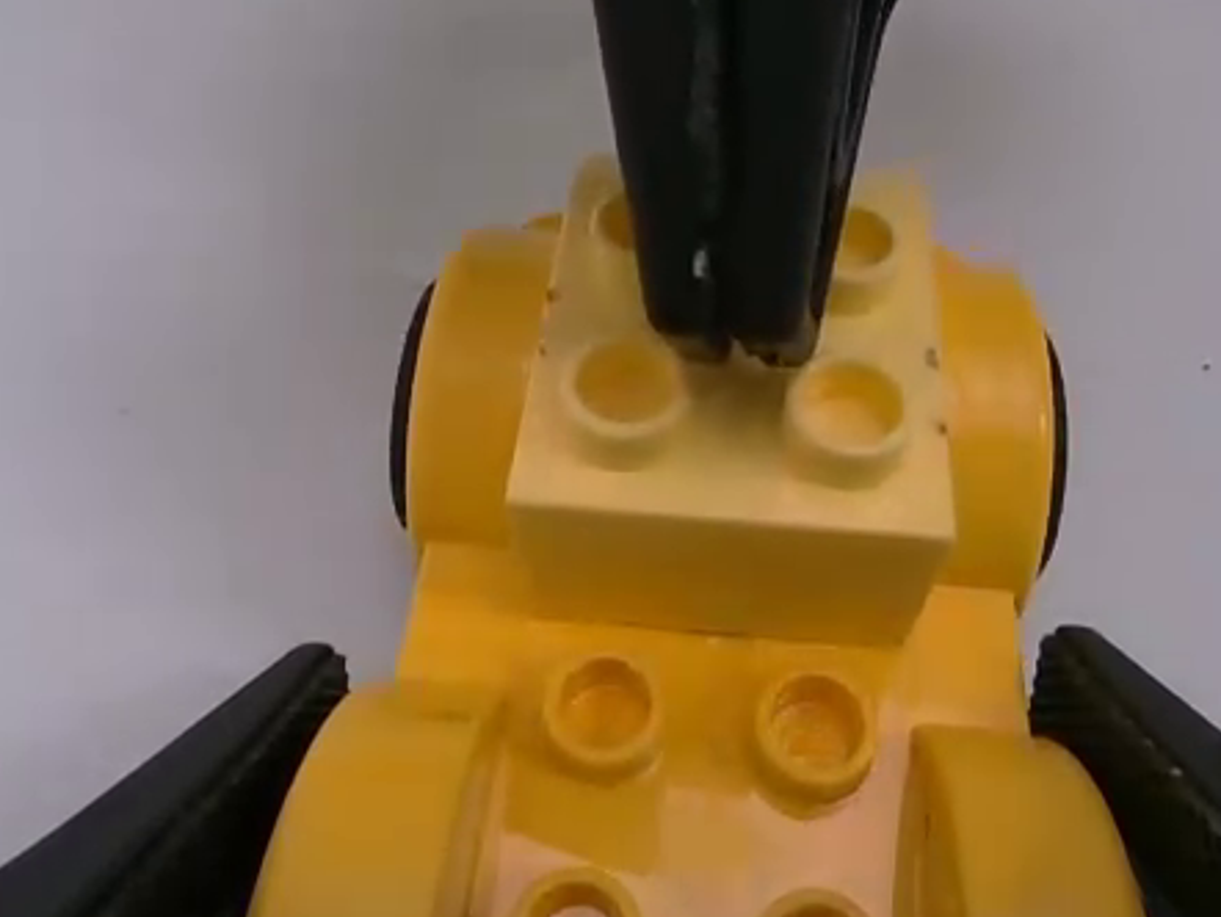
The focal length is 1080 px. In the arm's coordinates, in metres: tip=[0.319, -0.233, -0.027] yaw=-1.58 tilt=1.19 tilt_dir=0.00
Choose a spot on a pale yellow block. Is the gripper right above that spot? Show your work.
Pale yellow block: at (730, 512)
Spot straight below the gripper: (689, 697)
Error right in the image ≈ 0.004 m
Error up in the image ≈ 0.002 m
Image right, in the arm's axes = (cos(yaw), sin(yaw)) = (cos(-1.58), sin(-1.58)) = (-0.009, -1.000)
Image up, in the arm's axes = (-sin(yaw), cos(yaw)) = (1.000, -0.009)
Move = error right * image right + error up * image up = 0.004 * (-0.009, -1.000) + 0.002 * (1.000, -0.009) = (0.002, -0.004) m
Target = tip + move = (0.319, -0.233) + (0.002, -0.004) = (0.321, -0.237) m
Length of the move = sqrt(0.002^2 + (-0.004)^2) = 0.004 m
Lined up (within 0.02 m)? 0.004 < 0.02, so yes
